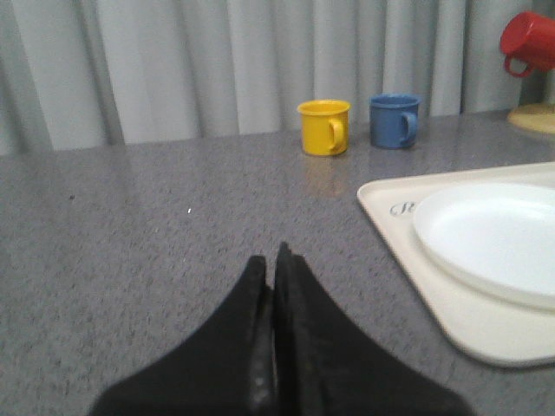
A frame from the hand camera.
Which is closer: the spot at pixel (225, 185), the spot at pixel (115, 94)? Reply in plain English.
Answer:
The spot at pixel (225, 185), by the look of it.
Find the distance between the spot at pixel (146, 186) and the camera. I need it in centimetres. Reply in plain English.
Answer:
Close to 56.0 centimetres.
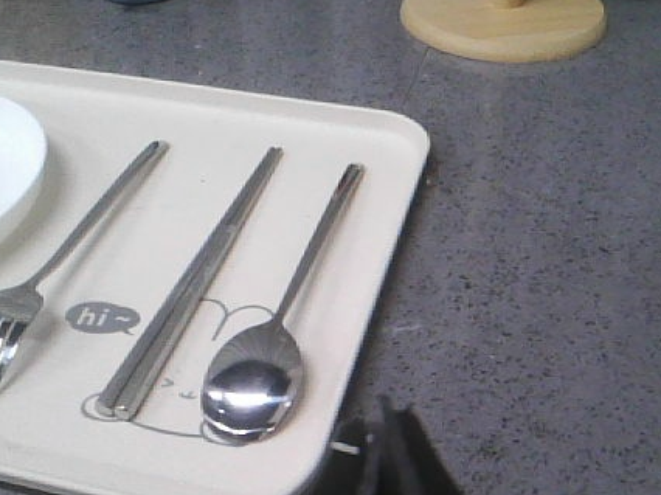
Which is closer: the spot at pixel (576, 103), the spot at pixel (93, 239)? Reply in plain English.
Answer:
The spot at pixel (93, 239), by the look of it.
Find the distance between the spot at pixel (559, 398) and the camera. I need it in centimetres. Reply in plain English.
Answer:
Close to 29.0 centimetres.
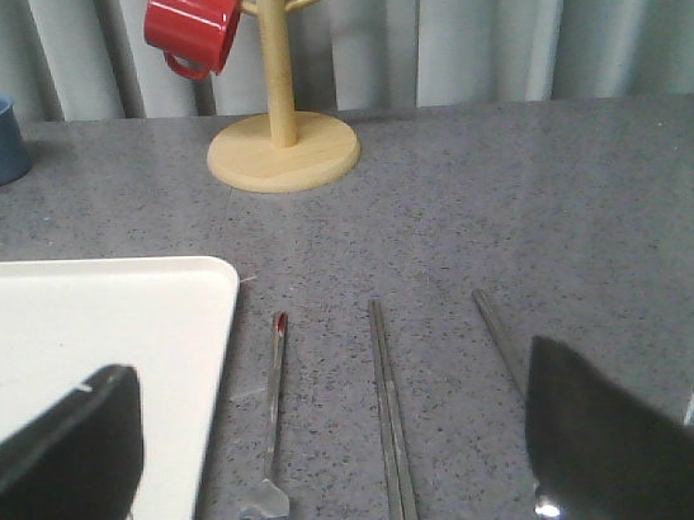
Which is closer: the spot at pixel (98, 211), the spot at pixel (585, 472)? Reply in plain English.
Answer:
The spot at pixel (585, 472), by the look of it.
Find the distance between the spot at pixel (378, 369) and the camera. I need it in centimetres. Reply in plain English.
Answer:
Close to 38.5 centimetres.
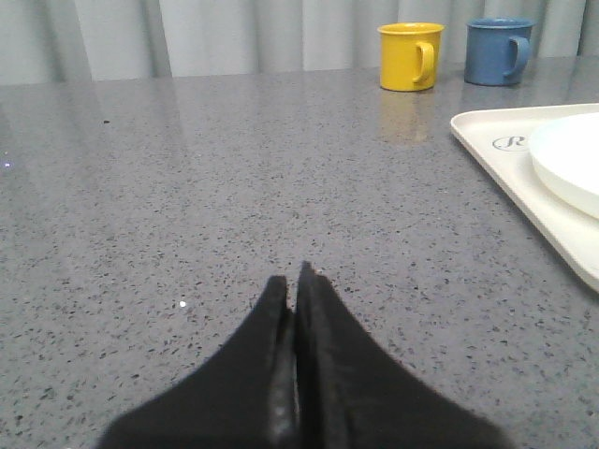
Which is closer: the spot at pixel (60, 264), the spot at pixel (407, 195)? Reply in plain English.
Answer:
The spot at pixel (60, 264), by the look of it.
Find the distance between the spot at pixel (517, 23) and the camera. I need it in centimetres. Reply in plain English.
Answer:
Close to 56.2 centimetres.
